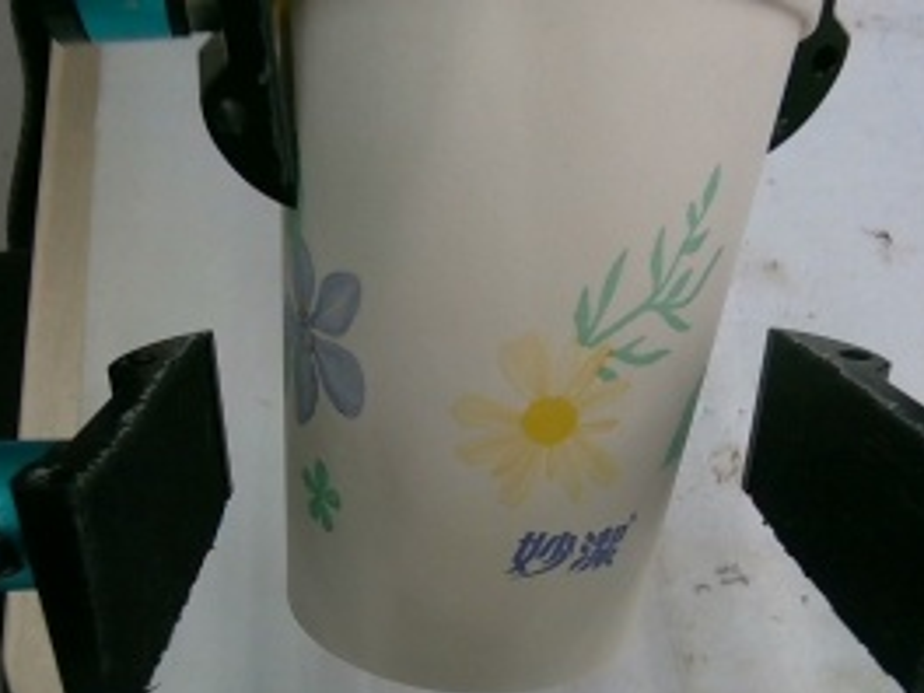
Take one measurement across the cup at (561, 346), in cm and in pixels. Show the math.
Physical span ≈ 4.6 cm
Opposite edges: (288, 346), (712, 346)
Apparent span = 712 - 288 = 424 px
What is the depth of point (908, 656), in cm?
7.2
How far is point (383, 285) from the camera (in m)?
0.073
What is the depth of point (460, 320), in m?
0.072
